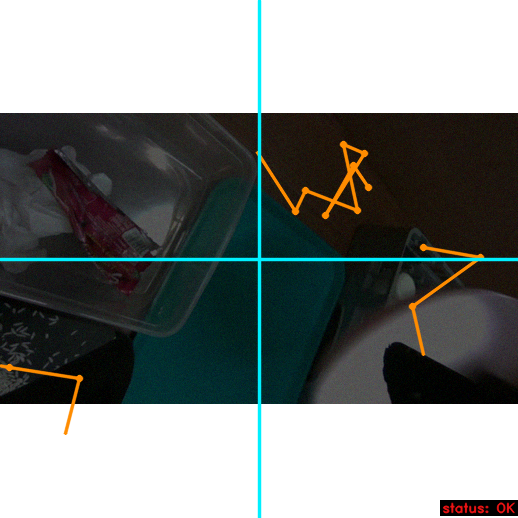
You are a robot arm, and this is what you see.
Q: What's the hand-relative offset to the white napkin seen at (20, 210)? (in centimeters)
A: 19.1 cm left / 1.6 cm up / 13.2 cm forward.
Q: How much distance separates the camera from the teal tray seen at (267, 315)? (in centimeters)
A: ~41.2 cm.
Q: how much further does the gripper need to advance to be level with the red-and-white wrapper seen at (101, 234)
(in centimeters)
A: ~15.9 cm.
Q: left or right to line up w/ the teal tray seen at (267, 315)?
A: Right.
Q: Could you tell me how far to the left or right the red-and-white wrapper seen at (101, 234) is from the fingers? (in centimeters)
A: 14.9 cm left.
